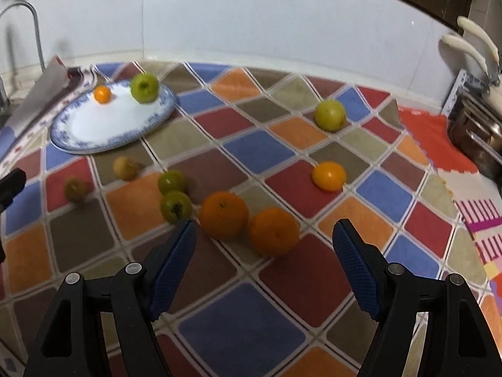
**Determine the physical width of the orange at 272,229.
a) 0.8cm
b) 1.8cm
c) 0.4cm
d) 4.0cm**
d)

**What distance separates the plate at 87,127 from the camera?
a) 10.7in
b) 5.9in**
a)

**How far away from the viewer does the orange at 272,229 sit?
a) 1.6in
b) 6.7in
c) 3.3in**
b)

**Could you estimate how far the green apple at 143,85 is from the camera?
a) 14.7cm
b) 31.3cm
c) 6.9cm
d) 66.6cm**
b)

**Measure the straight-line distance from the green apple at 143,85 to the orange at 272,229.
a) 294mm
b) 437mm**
a)

